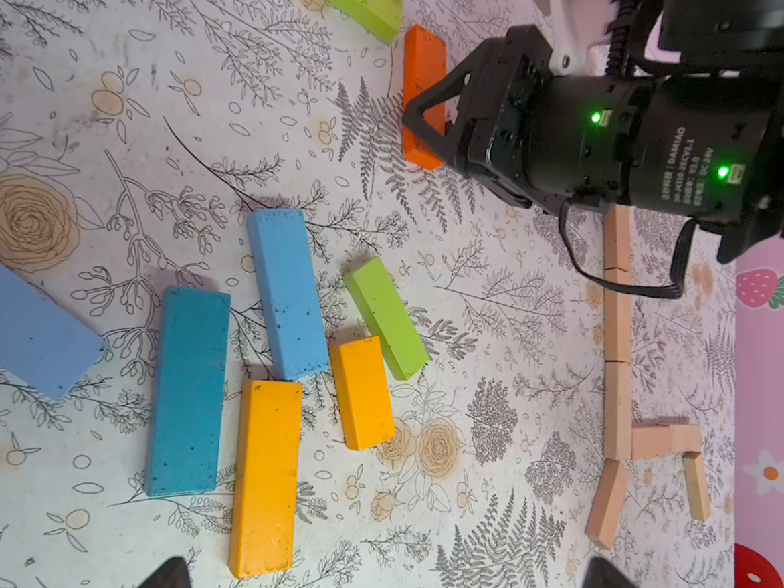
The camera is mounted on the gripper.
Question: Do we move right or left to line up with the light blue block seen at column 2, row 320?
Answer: Left

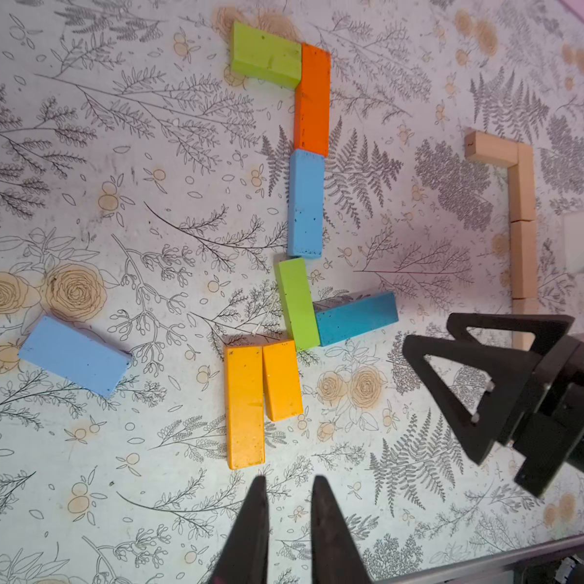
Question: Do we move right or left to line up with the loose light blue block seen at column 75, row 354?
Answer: Left

